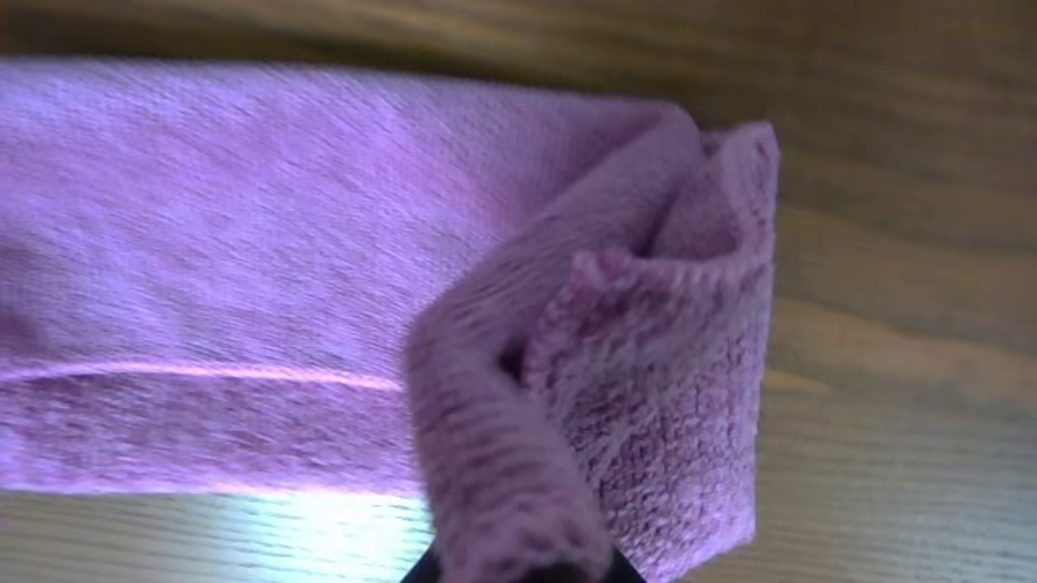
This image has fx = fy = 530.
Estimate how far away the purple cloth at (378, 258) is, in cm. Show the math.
Real span ≈ 11.2 cm
Opposite edges: (362, 492), (392, 75)
Span in pixels = √((392 - 362)² + (492 - 75)²) = 418 px
Distance from the camera = focal length × real span / span in pixels = 530 × 11.2 / 418 = 14.2 cm
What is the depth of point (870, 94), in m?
0.136
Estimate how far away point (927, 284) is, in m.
0.147
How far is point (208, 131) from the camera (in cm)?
12.7
